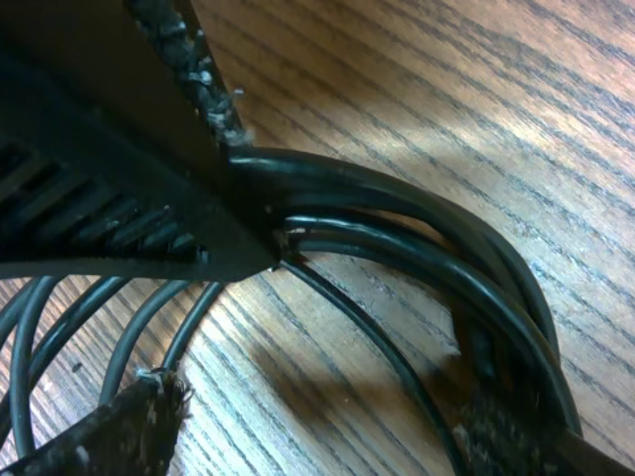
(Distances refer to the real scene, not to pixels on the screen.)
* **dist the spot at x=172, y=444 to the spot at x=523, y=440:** 67 millimeters
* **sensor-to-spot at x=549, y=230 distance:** 105 millimeters
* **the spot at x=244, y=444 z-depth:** 118 millimeters
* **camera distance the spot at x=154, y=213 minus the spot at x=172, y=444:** -23 millimeters
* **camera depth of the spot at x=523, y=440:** 68 millimeters
